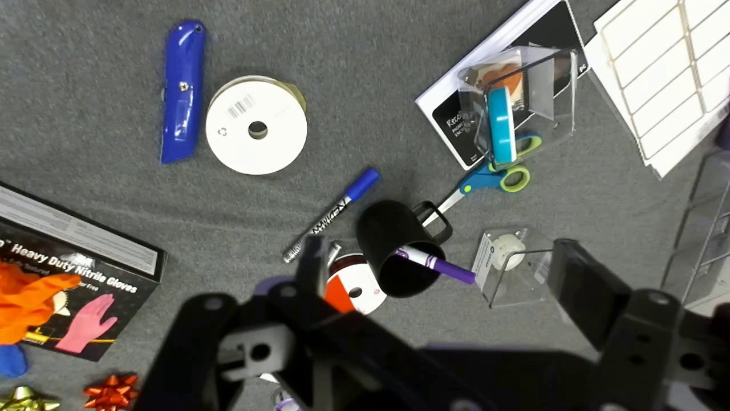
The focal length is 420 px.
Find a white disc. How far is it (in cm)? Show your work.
Pixel: (257, 149)
Opposite edges: (206, 127), (306, 127)
Size in pixels = 306 - 206 = 100 px
Real size ≈ 10.0 cm
Depth = focal length · real size / size in pixels = 420 · 10.0 / 100 = 42.0 cm
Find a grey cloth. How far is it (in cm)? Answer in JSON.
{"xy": [363, 52], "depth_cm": 44.5}
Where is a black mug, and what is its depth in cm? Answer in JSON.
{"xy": [389, 229], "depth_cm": 49.2}
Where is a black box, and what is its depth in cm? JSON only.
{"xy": [54, 241], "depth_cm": 39.1}
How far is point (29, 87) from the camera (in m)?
0.372
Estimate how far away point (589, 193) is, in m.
0.671
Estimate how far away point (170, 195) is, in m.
0.463
